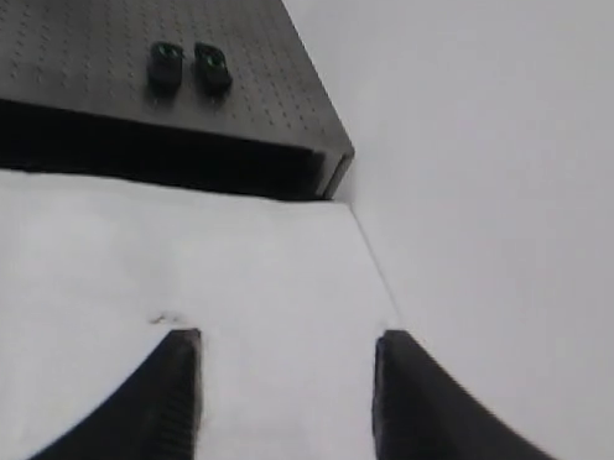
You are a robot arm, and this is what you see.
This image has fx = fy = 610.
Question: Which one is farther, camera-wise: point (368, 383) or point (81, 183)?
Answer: point (81, 183)

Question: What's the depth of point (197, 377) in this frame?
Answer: approximately 9.3 centimetres

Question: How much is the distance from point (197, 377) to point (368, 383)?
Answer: approximately 2.9 centimetres

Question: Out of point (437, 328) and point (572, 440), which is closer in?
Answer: point (572, 440)

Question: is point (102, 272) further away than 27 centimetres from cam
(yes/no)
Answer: yes

